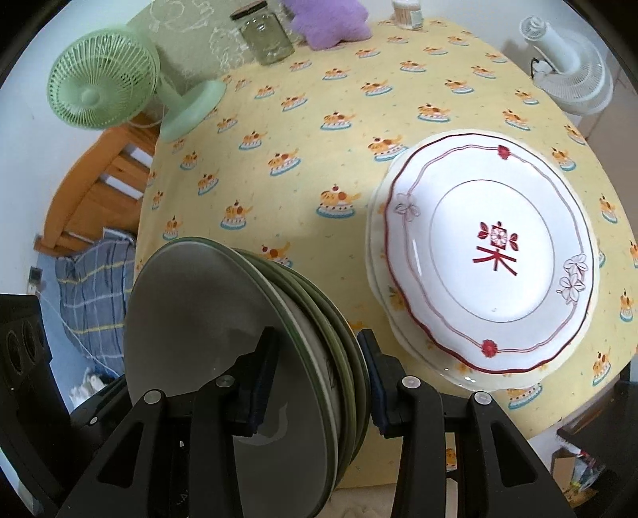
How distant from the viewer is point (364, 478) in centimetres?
15.6

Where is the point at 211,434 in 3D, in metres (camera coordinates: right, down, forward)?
(-0.029, 0.044, 0.052)

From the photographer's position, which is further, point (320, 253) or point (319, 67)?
point (319, 67)

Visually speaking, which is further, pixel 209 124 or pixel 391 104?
pixel 209 124

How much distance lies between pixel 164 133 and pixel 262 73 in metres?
0.229

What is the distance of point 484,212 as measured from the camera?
0.155 meters

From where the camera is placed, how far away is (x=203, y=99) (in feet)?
1.135

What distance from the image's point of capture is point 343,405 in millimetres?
78

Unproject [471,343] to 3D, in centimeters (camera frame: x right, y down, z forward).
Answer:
(9.2, 4.2, 12.1)

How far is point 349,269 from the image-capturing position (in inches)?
8.13

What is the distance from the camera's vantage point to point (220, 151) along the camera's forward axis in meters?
0.302

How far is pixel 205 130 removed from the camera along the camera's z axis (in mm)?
335

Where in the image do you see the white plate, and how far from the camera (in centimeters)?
(490, 255), 14.8 centimeters

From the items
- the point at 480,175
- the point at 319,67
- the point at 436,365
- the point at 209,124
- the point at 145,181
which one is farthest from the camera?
the point at 145,181

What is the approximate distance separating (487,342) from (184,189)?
0.389m

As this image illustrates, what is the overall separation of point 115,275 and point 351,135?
88.0 cm

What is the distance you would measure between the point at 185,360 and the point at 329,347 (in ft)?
0.326

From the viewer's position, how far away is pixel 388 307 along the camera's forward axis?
0.496 feet

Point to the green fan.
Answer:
[104, 80]
